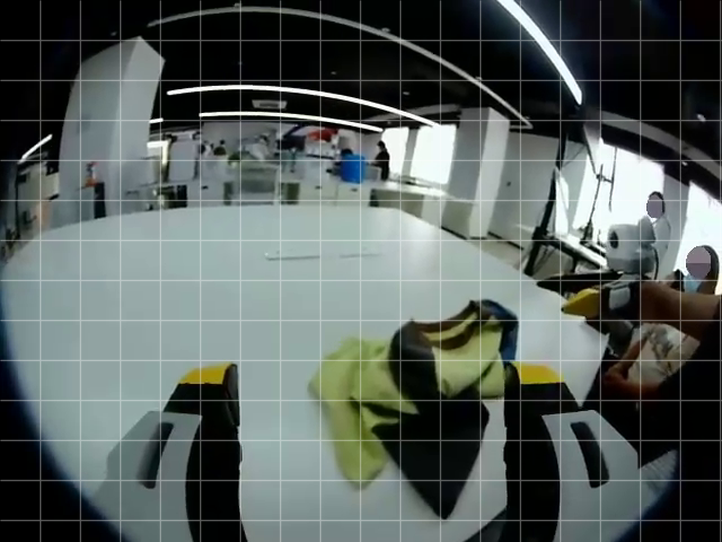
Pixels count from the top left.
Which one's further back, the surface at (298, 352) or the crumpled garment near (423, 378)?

The surface at (298, 352)

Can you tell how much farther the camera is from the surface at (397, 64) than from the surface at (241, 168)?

78 centimetres

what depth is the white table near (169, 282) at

34 centimetres

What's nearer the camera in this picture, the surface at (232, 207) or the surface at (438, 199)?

The surface at (232, 207)

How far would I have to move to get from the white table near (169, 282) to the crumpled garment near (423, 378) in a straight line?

47 centimetres

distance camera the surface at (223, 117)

435 centimetres

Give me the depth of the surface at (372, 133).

594 centimetres

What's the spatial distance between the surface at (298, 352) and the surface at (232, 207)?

92 centimetres

